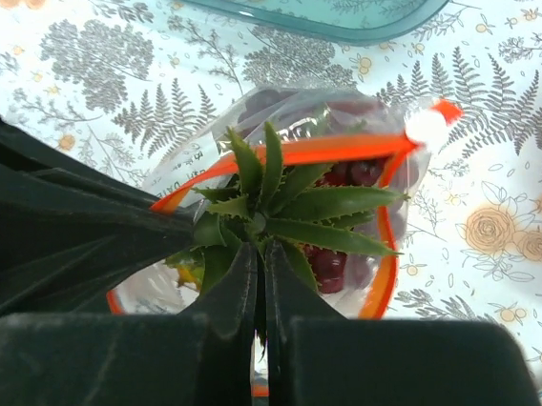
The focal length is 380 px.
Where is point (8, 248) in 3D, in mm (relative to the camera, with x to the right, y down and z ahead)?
(-84, 15, 118)

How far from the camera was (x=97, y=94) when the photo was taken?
1.406 feet

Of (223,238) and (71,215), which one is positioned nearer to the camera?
(71,215)

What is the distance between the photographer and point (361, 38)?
29.2 cm

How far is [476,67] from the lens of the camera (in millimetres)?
349

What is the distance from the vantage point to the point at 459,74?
1.155ft

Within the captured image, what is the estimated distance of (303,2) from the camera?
1.261 feet

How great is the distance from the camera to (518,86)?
341mm

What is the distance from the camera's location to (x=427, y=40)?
359mm

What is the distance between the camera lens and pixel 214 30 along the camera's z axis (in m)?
0.403

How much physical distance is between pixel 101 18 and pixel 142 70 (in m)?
0.087

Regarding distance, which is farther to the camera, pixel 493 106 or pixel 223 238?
pixel 493 106

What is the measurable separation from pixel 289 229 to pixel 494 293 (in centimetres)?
28.2

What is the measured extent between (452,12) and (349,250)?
12.81 inches

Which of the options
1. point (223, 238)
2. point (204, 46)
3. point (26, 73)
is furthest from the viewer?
point (26, 73)

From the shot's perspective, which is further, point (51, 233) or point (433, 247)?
point (433, 247)

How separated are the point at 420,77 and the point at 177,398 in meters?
0.386

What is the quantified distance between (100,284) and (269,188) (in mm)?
77

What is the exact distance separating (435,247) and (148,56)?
36.3 cm

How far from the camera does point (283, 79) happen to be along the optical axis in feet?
1.266

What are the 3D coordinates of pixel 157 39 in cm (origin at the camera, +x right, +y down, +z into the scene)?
(-12.7, -18.4, 41.6)

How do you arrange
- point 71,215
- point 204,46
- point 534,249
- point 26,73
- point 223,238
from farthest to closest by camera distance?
point 26,73, point 204,46, point 534,249, point 223,238, point 71,215

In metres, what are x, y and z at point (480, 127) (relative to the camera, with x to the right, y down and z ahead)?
(0.194, -0.070, 0.347)
